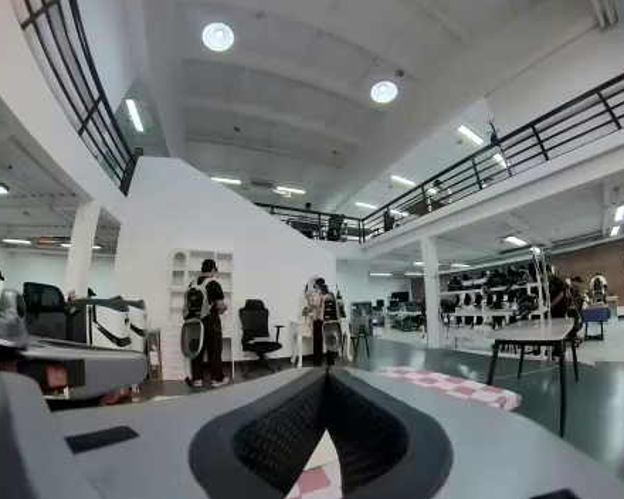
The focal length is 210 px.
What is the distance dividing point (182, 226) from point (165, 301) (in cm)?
119.7

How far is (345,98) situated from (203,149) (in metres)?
4.061

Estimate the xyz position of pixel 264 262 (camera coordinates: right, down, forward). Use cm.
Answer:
(-80.7, 22.3, 362.9)

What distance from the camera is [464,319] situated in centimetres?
346.9

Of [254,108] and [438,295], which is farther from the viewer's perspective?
[254,108]

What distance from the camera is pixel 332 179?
6881mm

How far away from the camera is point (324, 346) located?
3067 mm

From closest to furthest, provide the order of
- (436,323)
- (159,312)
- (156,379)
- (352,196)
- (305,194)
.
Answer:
(156,379) → (159,312) → (436,323) → (352,196) → (305,194)

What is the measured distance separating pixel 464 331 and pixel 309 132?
228.55 inches

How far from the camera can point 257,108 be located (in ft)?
15.047

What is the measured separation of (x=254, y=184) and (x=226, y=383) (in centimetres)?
614.9

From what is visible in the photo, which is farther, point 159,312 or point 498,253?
point 498,253

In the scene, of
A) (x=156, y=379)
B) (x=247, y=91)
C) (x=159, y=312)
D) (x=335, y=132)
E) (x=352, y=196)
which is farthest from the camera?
(x=352, y=196)

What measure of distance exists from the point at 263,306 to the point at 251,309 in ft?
0.627

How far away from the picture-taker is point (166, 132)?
4.359m

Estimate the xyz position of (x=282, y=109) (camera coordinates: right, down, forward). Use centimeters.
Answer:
(-72.0, -330.0, 466.4)

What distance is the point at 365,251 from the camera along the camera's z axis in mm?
5538

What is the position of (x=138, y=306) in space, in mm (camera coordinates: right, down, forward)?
(-2459, 765, 2556)

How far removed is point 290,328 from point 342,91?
4.972 metres

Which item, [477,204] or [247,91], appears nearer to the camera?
[477,204]

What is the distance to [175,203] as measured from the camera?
3.266 metres

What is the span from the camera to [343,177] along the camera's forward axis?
6.443 m

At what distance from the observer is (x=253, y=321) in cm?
320.7
